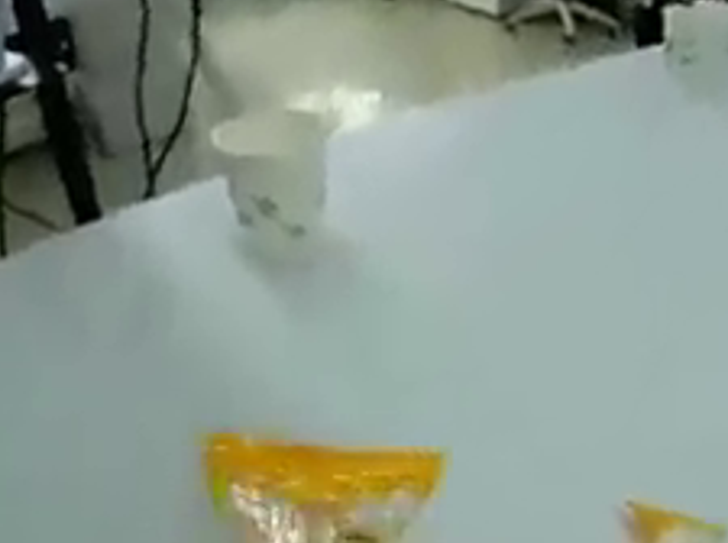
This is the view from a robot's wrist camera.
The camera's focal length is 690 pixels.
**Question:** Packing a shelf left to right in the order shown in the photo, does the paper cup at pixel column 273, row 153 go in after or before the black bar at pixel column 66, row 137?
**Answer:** after

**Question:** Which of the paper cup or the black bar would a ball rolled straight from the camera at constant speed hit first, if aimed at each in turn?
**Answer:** the paper cup

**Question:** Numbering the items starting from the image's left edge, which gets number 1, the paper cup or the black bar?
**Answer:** the black bar

